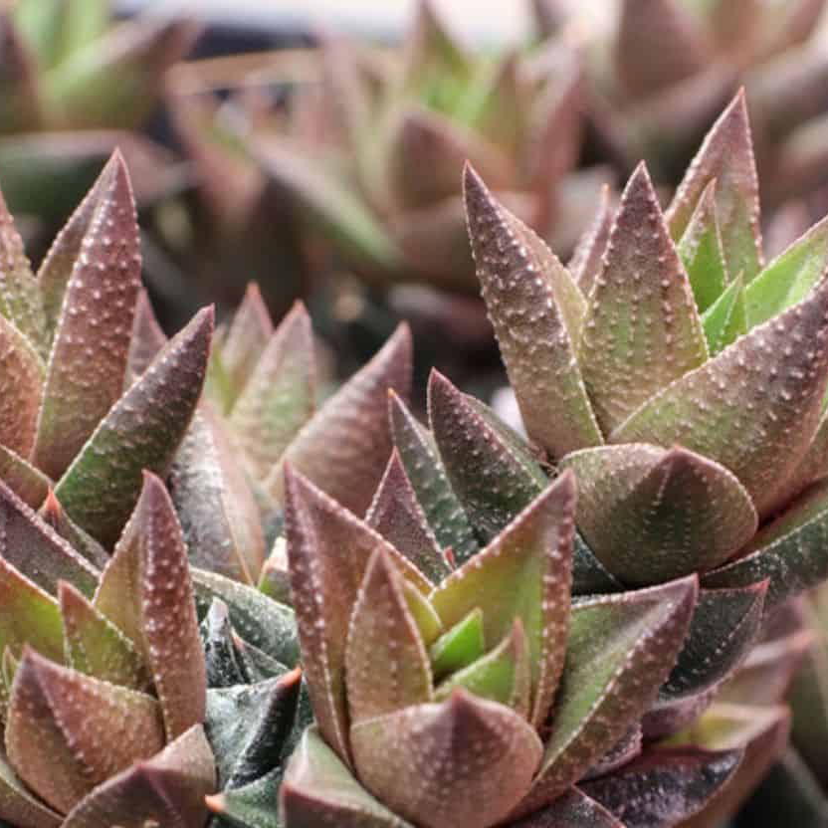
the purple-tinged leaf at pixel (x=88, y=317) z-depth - 0.245 metres
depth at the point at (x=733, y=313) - 0.242 metres
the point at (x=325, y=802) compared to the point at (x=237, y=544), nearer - the point at (x=325, y=802)
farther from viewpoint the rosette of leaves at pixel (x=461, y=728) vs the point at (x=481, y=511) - the point at (x=481, y=511)
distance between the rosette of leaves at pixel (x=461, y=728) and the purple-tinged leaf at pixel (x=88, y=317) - 0.060 metres
